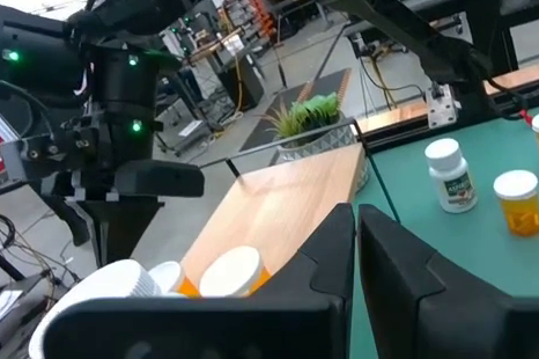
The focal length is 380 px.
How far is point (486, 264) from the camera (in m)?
0.42
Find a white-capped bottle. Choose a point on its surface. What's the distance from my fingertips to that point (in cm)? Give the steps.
Where the fingertips would meet: pixel (356, 219), depth ≈ 11.0 cm
White-capped bottle: pixel (448, 163), depth ≈ 47.8 cm
Ahead = object depth - fingertip depth = 47.8 - 11.0 = 36.8 cm
Right of the fingertips ≈ 15.2 cm
Down from the fingertips ≈ -0.7 cm
Total distance = sqrt(ahead^2 + right^2 + down^2) = sqrt(36.8^2 + 15.2^2 + (-0.7)^2) = 39.8 cm
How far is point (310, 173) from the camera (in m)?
0.46
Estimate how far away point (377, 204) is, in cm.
59.9
